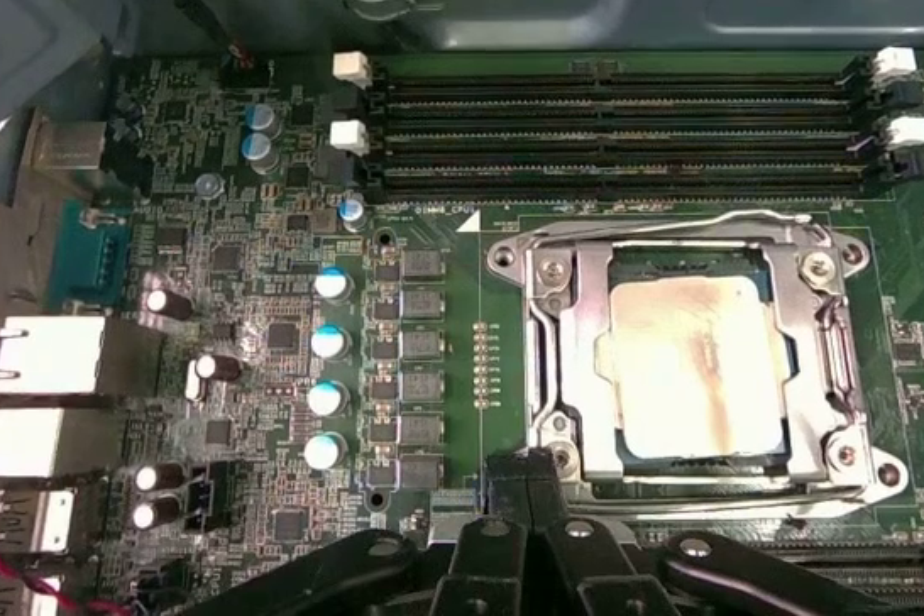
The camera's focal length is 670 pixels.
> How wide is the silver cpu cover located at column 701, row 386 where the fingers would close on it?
About 8.2 centimeters.
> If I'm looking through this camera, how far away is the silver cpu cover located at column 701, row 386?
About 16.3 centimeters.
